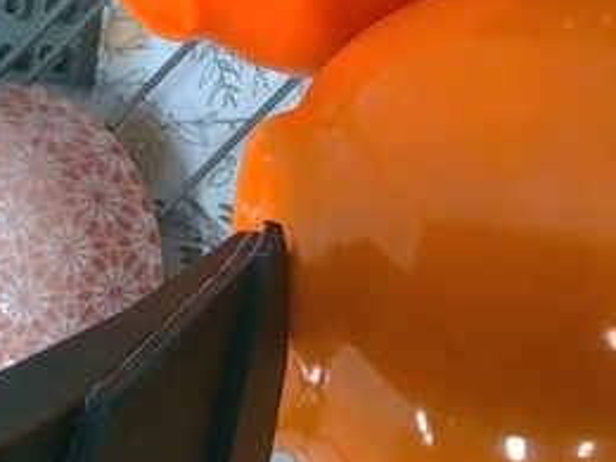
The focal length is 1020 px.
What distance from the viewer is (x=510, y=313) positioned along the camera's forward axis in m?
0.126

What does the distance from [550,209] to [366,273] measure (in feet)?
0.086

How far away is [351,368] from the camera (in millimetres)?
139

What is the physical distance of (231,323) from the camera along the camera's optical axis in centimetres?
12.1

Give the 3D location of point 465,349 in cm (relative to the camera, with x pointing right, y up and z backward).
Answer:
(2.0, -1.5, -12.8)

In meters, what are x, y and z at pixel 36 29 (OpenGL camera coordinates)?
(-0.082, 0.063, -0.335)

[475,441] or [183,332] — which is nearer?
[183,332]

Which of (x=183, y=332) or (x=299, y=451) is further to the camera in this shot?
(x=299, y=451)

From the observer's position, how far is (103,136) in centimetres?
30.6

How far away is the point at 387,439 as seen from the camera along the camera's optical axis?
0.137 meters

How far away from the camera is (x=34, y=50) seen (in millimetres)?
348

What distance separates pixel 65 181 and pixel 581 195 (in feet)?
0.619

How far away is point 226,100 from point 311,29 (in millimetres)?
122

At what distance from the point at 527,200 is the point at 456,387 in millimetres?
25

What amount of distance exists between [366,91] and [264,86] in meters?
0.176

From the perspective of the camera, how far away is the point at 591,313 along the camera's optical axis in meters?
0.123

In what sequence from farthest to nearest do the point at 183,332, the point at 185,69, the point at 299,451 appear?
1. the point at 185,69
2. the point at 299,451
3. the point at 183,332

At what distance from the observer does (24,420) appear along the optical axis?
85 millimetres

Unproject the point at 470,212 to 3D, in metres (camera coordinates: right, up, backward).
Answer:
(0.021, 0.002, -0.129)

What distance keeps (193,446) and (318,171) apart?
0.048 metres

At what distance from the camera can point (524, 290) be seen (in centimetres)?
12.5

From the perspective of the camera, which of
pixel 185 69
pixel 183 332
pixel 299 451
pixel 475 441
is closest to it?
pixel 183 332
